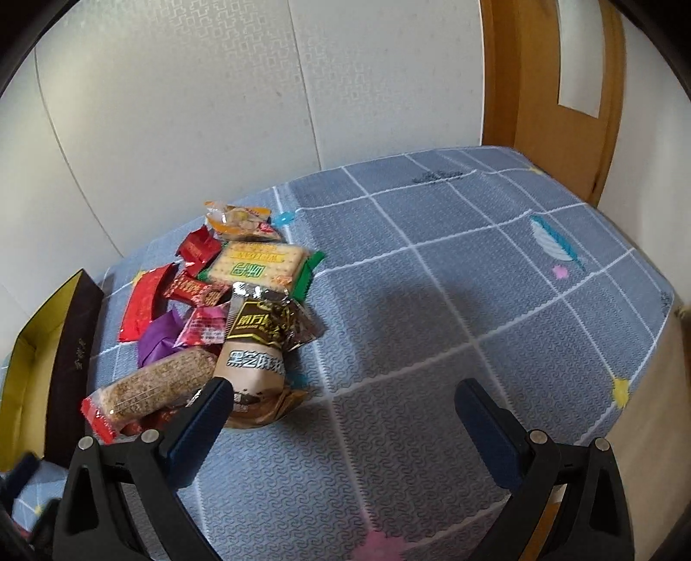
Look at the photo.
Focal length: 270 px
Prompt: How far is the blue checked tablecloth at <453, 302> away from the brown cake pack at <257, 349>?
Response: 14.3cm.

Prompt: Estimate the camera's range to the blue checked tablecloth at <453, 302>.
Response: 18.9cm.

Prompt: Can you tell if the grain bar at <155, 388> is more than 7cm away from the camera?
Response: Yes.

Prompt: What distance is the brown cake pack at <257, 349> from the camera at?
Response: 14.9cm.

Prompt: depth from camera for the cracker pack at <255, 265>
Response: 21.9cm.

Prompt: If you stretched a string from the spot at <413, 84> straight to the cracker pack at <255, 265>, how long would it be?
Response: 40.2cm.

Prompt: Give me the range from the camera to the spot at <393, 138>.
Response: 39.5cm.

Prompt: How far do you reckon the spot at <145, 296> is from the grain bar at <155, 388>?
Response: 15.0cm.

